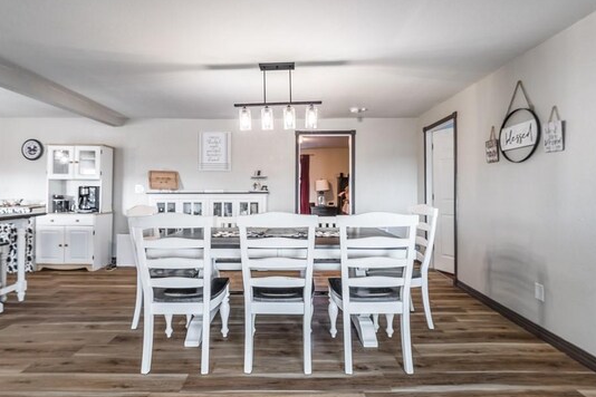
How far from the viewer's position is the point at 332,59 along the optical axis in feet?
9.05

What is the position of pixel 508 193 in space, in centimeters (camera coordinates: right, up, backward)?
(185, 5, -299)

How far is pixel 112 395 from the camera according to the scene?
6.00ft

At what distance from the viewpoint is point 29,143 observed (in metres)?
4.88

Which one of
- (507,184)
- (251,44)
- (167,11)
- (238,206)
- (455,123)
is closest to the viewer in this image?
(167,11)

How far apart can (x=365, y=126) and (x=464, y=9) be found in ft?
10.3

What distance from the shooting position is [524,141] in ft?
8.93

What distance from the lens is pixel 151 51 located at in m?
2.55

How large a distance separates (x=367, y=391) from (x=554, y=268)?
5.47 ft

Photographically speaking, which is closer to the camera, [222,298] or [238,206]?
[222,298]

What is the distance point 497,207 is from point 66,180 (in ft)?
18.3

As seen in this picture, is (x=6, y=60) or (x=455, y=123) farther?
(x=455, y=123)

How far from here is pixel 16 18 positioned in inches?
79.6

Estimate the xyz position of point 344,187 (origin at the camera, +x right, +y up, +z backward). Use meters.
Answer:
(1.15, 0.28, -8.36)

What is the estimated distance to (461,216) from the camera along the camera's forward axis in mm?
3823

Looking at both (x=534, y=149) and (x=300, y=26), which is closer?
(x=300, y=26)

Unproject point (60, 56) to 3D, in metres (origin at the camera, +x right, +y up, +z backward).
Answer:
(-1.95, 1.17, -2.61)

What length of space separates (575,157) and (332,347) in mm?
2104

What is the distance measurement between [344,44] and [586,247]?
2.12 m

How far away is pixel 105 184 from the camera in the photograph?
4.78m

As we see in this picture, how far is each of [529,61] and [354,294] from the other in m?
2.32

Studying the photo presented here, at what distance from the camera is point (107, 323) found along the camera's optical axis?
277 cm

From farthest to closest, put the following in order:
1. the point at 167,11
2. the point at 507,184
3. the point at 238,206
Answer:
1. the point at 238,206
2. the point at 507,184
3. the point at 167,11
